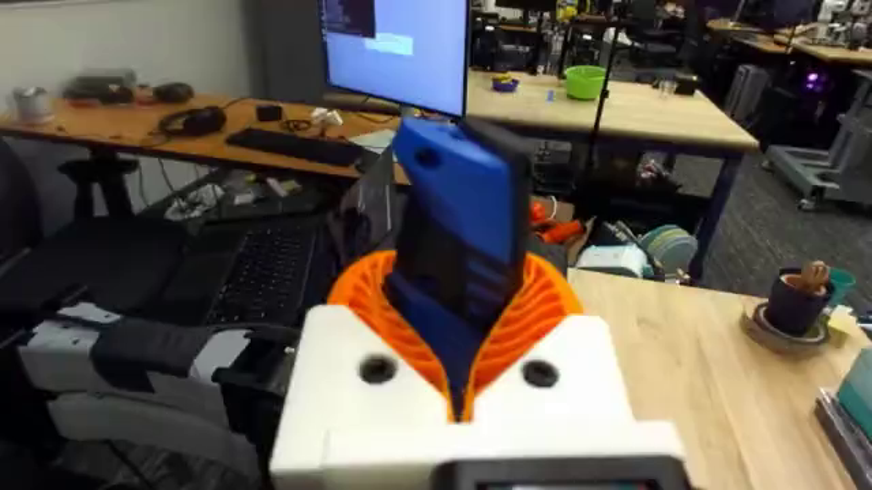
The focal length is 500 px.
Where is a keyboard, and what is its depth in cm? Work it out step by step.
Pixel: (341, 154)
Opposite edges: (230, 136), (361, 157)
Apparent size = √((361 - 230)² + (157 - 136)²) = 133 px
Real size ≈ 50.0 cm
Depth = focal length · real size / apparent size = 500 · 50.0 / 133 = 188.0 cm
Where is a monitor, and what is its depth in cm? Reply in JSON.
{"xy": [395, 40], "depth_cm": 166.4}
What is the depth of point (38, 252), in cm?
173.5
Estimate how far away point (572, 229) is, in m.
1.24
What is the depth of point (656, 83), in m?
3.11
